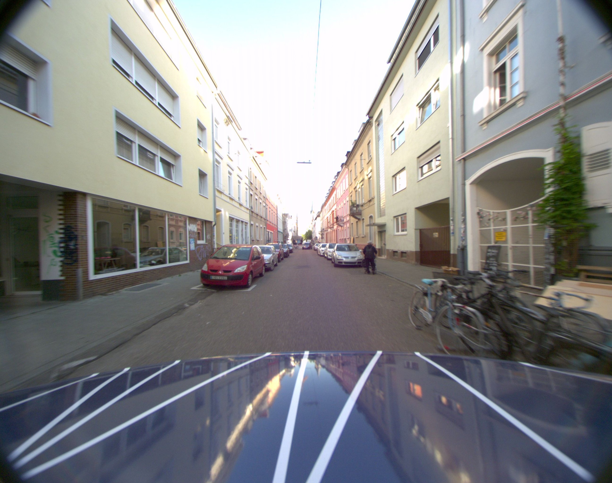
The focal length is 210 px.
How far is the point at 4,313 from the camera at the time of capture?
200 inches

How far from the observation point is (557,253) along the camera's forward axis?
4.88 metres

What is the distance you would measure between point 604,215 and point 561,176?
1109 millimetres

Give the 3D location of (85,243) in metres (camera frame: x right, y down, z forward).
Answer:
(-5.90, -0.02, 5.72)

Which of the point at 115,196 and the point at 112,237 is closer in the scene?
the point at 115,196

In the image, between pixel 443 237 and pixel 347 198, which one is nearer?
pixel 443 237

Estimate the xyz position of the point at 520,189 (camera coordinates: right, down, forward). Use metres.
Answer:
(7.76, -2.00, 7.81)

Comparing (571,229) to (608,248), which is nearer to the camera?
(608,248)

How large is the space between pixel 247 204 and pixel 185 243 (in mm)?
12474

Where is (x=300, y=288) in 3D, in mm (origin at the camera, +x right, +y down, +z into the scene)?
(-252, 1597, 7701)

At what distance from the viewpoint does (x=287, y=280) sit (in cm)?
965

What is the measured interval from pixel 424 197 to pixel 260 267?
868 cm

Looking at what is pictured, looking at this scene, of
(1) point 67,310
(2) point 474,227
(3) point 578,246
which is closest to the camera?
(3) point 578,246

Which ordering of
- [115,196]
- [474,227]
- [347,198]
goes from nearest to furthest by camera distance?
[115,196]
[474,227]
[347,198]

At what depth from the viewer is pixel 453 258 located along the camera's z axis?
28.1 ft

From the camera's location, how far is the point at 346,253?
520 inches

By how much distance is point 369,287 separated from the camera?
793cm

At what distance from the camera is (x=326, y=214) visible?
60121 mm

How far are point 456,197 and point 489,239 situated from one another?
195 centimetres

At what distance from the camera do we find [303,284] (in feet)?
27.6

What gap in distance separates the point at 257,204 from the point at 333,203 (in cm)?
2181

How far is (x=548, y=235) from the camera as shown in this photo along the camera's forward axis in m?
4.99

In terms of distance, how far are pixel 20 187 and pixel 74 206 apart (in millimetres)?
1153
